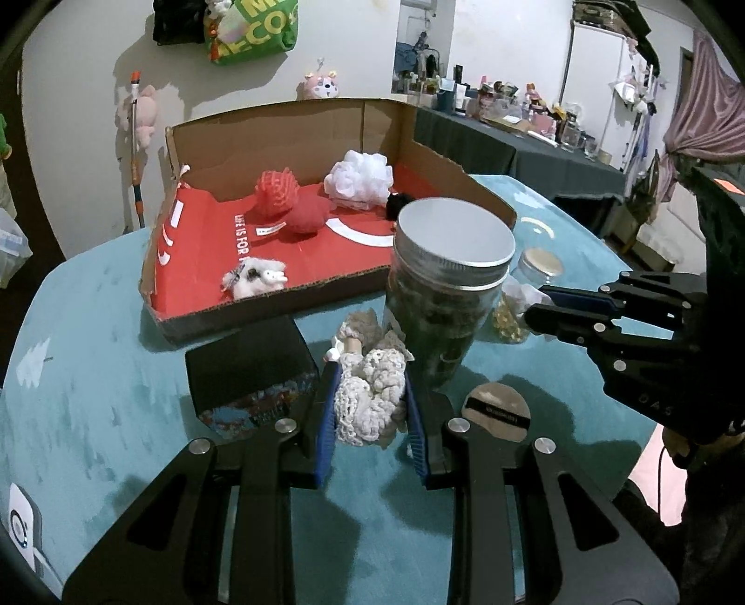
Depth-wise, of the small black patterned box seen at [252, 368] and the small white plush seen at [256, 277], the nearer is the small black patterned box.
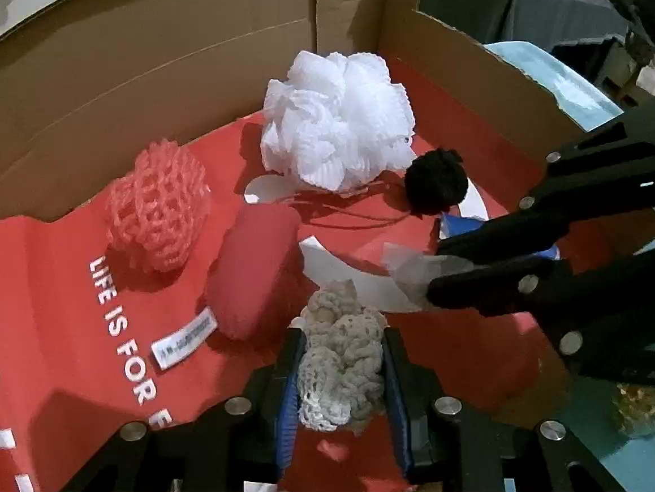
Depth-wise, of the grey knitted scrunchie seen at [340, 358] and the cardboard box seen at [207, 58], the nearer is the grey knitted scrunchie.
